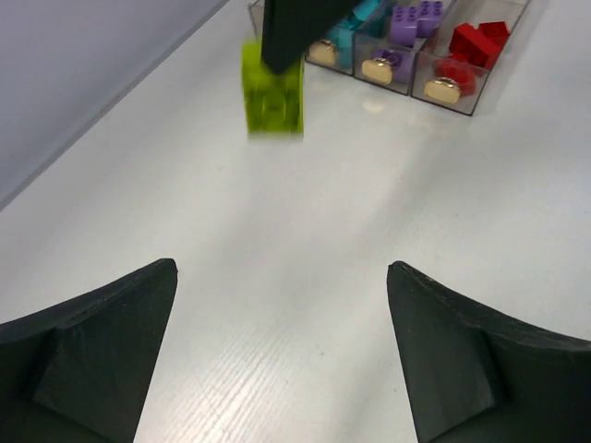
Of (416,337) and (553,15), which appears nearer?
(416,337)

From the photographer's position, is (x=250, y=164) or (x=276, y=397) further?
(x=250, y=164)

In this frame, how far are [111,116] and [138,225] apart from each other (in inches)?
7.76

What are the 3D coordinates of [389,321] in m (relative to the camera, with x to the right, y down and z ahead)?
(0.089, 0.087, 0.330)

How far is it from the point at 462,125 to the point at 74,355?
0.444 m

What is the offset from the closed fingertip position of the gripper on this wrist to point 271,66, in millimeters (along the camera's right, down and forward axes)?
(-4, -93, 20)

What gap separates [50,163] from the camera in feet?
1.601

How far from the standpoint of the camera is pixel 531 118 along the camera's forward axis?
409 millimetres

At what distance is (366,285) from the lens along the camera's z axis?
34.8 cm

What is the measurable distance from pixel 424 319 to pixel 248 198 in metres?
0.325

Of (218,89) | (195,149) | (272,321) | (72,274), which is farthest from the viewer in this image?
(218,89)

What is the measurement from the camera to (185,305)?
0.364m

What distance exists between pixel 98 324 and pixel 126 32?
56.5 cm

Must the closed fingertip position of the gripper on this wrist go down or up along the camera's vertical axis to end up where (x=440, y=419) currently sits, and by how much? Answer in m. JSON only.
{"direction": "down", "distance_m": 0.034}

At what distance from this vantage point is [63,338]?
7.8 cm

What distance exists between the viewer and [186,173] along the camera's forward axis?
1.453 ft

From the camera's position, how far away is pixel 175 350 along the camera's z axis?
0.345 m

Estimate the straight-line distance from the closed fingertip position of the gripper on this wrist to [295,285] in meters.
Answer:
0.213

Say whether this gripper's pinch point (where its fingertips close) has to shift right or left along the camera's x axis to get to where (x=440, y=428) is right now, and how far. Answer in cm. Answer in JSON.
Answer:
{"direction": "right", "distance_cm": 4.5}

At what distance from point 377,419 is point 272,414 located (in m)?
0.088

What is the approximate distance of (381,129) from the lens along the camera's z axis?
432mm

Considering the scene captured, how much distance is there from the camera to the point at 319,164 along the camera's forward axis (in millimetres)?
421

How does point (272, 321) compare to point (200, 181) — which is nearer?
point (272, 321)

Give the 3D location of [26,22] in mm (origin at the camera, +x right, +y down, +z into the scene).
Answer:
(-314, -242, 423)

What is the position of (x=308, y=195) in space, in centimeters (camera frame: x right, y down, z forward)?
(1.9, -3.6, 40.4)

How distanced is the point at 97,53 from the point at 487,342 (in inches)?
23.50

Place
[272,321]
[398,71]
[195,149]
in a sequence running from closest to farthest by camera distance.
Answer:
[272,321]
[398,71]
[195,149]
